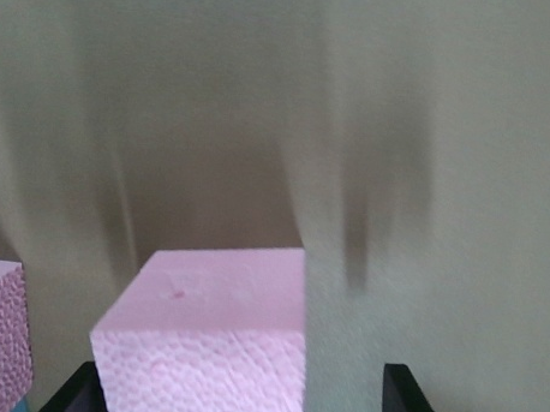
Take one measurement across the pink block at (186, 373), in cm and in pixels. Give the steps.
True span ≈ 5.6 cm
Opposite edges: (100, 374), (304, 372)
Span in the image = √((304 - 100)² + (374 - 372)²) = 204 px
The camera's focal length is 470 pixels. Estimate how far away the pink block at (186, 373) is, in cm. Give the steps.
Depth = focal length · true span / span in the image = 470 · 5.6 / 204 = 12.9 cm
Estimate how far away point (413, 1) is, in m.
0.157
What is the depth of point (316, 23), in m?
0.160
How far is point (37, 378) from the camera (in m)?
0.207
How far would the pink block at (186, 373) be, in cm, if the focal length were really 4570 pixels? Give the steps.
Depth = focal length · true span / span in the image = 4570 · 5.6 / 204 = 125.5 cm
